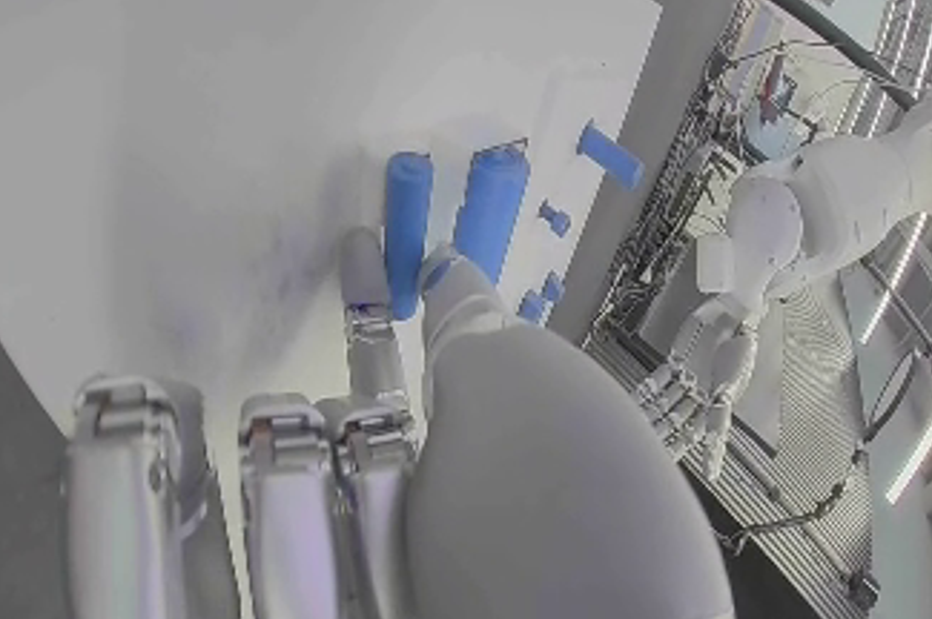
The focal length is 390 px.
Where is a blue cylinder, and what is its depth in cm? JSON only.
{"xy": [497, 179], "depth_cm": 13.9}
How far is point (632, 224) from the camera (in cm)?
64.2
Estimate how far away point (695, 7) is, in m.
0.309
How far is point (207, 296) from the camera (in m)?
0.099
